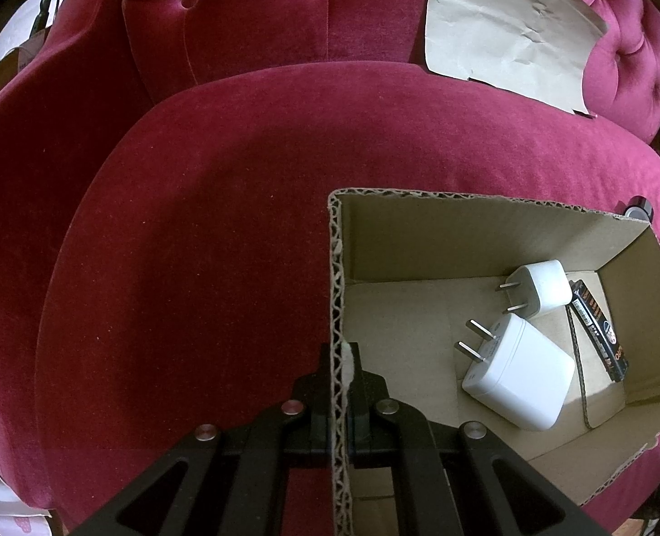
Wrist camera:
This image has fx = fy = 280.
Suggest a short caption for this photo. Gripper at a box of chargers
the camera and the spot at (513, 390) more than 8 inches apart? no
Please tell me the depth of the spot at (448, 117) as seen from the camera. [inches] 8.5 inches
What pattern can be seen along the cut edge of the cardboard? The cut edge shows a wavy, corrugated zigzag pattern.
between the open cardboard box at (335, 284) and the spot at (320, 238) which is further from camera the spot at (320, 238)
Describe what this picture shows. A black gripper is at the wall of an open cardboard box holding two white plug adapters and a small dark printed item, all on a red velvety seat.
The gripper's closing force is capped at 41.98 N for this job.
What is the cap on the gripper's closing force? The closing force is capped at 41.98 N.
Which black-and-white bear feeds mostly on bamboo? The giant panda
